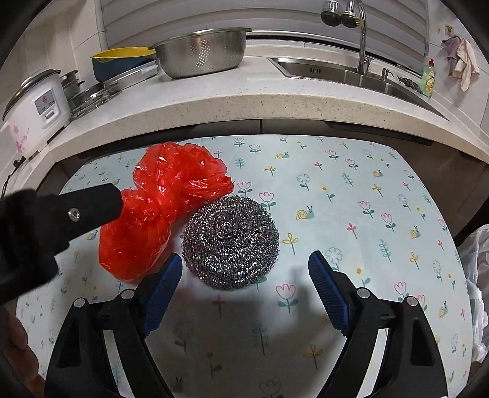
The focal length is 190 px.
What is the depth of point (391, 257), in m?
0.14
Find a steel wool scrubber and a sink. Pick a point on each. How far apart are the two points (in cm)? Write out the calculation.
Steel wool scrubber: at (230, 241), depth ≈ 12.6 cm
Sink: at (351, 73), depth ≈ 52.7 cm
Gap across the image ≈ 69.8 cm
Depth gap = 52.7 - 12.6 = 40.1 cm
Straight-line distance = sqrt(gap across the image^2 + depth gap^2) = sqrt(69.8^2 + 40.1^2) = 80.5 cm
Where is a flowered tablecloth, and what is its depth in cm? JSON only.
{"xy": [351, 199], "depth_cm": 18.4}
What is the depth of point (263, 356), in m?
0.10
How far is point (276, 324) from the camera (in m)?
0.12
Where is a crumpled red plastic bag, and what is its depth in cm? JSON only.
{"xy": [161, 208], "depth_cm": 12.9}
